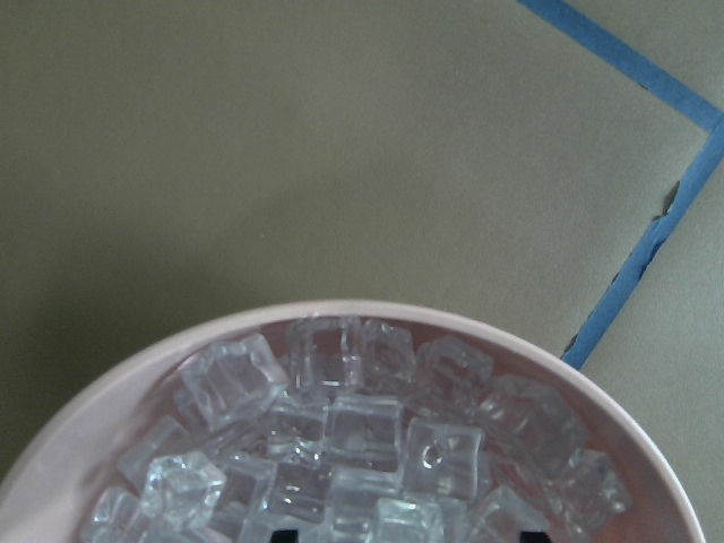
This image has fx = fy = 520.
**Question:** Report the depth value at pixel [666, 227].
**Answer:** 8.8 inches

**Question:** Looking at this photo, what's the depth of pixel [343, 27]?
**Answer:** 8.3 inches

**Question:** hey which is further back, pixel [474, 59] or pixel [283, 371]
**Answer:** pixel [474, 59]

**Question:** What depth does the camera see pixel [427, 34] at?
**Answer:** 8.3 inches

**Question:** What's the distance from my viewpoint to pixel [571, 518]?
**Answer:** 6.6 inches

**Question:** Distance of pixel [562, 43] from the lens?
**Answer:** 8.4 inches

